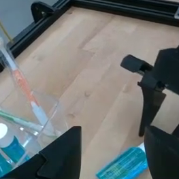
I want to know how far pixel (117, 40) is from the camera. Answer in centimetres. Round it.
Close to 49 cm.

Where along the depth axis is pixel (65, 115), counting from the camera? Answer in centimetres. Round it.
Depth: 37 cm.

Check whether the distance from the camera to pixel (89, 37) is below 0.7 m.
yes

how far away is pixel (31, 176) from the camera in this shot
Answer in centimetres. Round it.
Looks like 6 cm.

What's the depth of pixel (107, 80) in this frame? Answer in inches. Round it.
Looks like 16 in.

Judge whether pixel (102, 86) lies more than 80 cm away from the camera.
no

